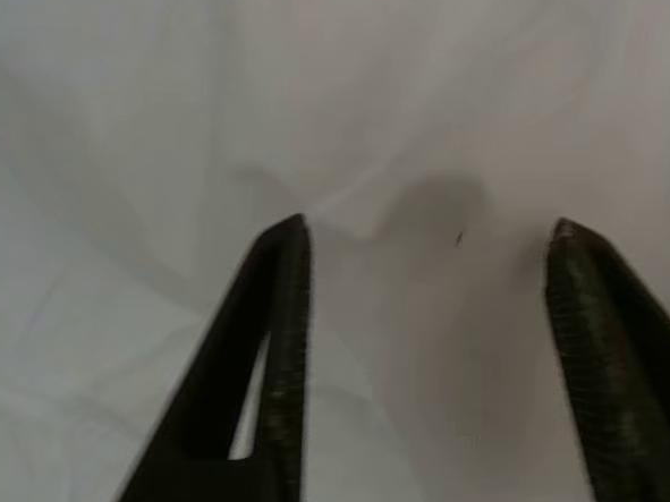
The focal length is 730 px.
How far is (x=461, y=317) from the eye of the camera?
0.546 feet

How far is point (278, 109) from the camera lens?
0.18 m

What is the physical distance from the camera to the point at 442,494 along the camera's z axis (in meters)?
0.18

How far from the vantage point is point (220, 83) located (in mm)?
180
